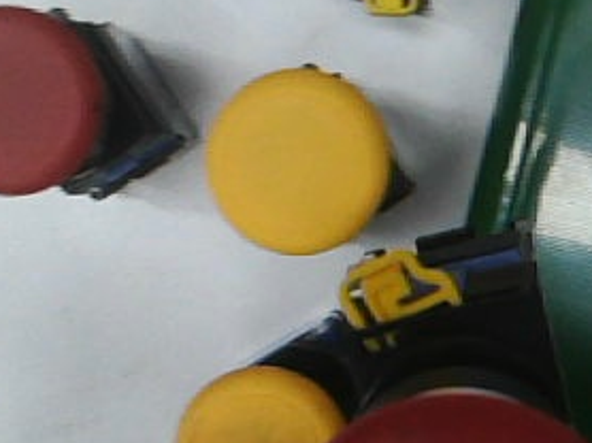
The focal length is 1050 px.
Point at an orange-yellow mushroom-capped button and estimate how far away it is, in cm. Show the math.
Position in the image: (297, 150)
Endpoints: (270, 75), (328, 247)
Size in pixels = √((328 − 270)² + (247 − 75)²) = 182 px
Actual size ≈ 3.7 cm
Distance from the camera = focal length × actual size / size in pixels = 1050 × 3.7 / 182 = 21.3 cm
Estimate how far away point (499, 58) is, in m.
0.29
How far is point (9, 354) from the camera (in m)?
0.30
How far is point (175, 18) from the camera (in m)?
0.29
